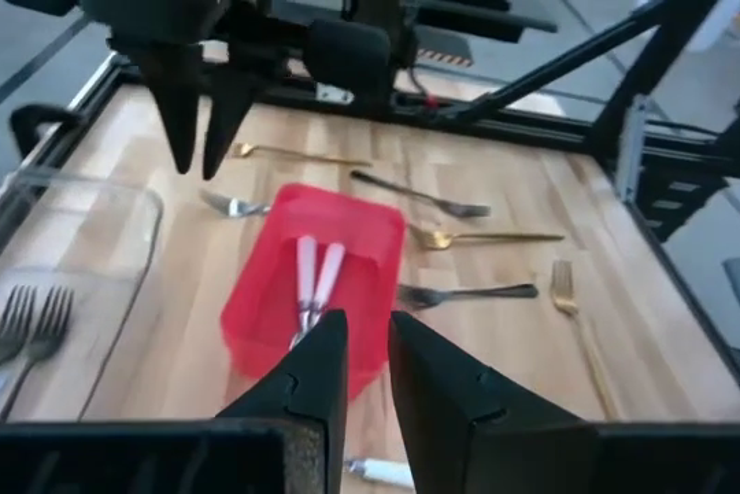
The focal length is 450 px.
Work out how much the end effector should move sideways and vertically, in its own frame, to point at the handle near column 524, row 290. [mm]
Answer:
To line the gripper up with the handle near column 524, row 290 in its own frame, it should move 200 millimetres right and 147 millimetres down.
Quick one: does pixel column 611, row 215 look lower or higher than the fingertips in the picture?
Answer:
Pixel column 611, row 215 is higher in the picture.
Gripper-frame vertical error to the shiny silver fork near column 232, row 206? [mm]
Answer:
The up/down offset of the shiny silver fork near column 232, row 206 from the tool axis, in gripper coordinates, is 64 millimetres down.
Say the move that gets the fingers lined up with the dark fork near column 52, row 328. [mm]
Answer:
The planar move that aligns the end effector with the dark fork near column 52, row 328 is 236 millimetres left and 127 millimetres down.
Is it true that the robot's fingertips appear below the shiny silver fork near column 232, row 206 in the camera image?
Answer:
Yes.
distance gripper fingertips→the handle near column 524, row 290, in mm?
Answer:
Measured at the fingertips, my distance to the handle near column 524, row 290 is 420 millimetres.
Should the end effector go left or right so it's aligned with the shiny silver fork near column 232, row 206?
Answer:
To bring the tool in line with the shiny silver fork near column 232, row 206, nudge it left.
